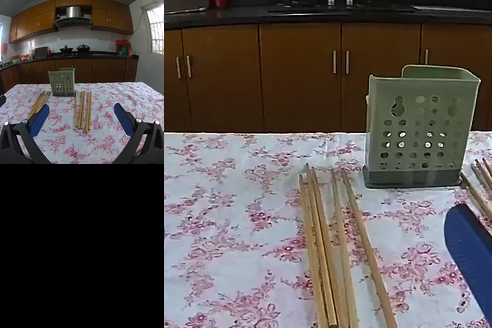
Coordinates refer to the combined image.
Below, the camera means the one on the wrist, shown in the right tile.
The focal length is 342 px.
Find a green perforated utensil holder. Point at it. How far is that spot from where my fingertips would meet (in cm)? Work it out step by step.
Where the fingertips would meet: at (304, 204), depth ≈ 13.1 cm
Green perforated utensil holder: at (418, 127), depth ≈ 38.8 cm
Ahead = object depth − fingertip depth = 38.8 − 13.1 = 25.7 cm
Right of the fingertips ≈ 13.4 cm
Down from the fingertips ≈ -2.1 cm
Straight-line distance = √(ahead² + right² + down²) = √(25.7² + 13.4² + (-2.1)²) = 29.1 cm
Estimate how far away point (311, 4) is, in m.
1.682
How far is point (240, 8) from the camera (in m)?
1.847
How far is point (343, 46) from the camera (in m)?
1.549
